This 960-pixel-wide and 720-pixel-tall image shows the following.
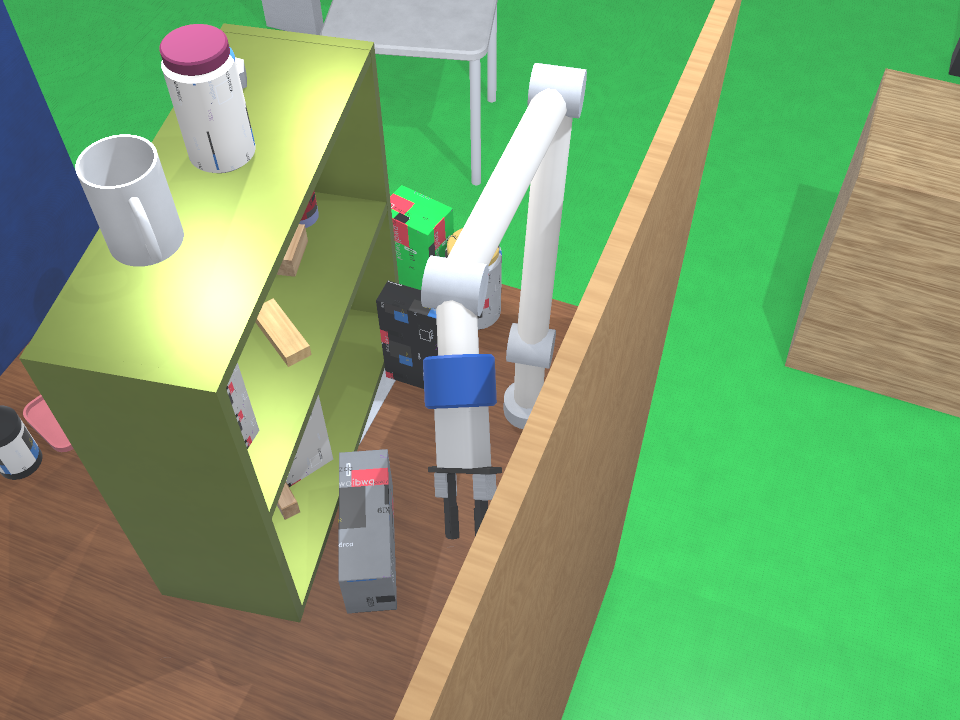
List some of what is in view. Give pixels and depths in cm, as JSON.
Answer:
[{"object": "block", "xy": [282, 333], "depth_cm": 119.9}, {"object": "box", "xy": [406, 332], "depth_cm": 139.0}]

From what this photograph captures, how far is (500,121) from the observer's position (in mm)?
3126

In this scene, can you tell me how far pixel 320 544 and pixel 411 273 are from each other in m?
0.438

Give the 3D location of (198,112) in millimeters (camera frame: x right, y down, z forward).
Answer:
(-270, -237, 973)

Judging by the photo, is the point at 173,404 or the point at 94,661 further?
the point at 94,661

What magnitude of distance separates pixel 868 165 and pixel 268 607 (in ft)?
4.905

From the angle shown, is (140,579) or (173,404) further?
(140,579)

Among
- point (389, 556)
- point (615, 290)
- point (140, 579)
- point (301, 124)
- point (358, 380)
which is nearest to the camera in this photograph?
point (615, 290)

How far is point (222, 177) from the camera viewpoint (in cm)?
103.9

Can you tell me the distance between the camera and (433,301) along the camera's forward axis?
99.7 centimetres

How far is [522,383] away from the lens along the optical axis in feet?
4.524

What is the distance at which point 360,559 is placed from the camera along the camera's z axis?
1.218 m

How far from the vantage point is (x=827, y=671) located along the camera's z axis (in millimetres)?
2074

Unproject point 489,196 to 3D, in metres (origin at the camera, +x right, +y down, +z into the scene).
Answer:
(0.010, -0.167, 1.037)

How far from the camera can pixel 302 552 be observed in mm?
1309

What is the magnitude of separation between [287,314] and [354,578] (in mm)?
329

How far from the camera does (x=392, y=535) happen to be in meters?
1.290

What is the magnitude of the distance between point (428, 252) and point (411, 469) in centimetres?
31.3
